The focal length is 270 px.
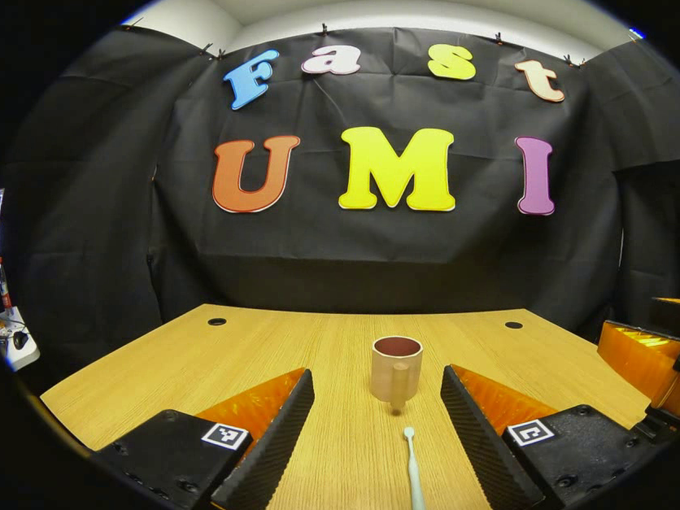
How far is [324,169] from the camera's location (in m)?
0.709

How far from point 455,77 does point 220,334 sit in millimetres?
1104

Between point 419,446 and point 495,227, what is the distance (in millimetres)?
648

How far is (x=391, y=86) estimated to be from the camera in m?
0.673

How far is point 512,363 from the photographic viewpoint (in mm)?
361

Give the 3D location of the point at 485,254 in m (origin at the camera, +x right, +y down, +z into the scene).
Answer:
(0.409, -0.006, 0.654)

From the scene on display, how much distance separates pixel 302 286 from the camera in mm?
717

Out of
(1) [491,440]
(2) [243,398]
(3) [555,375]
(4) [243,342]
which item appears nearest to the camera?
(1) [491,440]

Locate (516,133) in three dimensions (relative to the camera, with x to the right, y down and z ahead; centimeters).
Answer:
(53.9, -45.5, 60.0)

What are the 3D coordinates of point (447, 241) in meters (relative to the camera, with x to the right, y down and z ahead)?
(0.290, -0.042, 0.659)

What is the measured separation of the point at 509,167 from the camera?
61.1 cm

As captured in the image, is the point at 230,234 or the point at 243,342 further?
the point at 230,234

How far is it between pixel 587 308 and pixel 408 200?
2.500 feet

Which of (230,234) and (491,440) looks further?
(230,234)

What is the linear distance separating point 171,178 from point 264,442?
923 millimetres

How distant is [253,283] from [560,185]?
1028 mm

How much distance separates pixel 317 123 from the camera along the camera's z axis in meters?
0.710

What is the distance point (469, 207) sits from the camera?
2.127 ft

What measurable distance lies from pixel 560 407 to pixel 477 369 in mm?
175

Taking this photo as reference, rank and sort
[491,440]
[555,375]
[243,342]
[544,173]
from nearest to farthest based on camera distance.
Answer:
[491,440] → [555,375] → [243,342] → [544,173]

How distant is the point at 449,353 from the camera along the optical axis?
0.435m

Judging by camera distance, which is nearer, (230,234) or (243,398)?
(243,398)

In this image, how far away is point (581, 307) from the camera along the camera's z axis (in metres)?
0.575
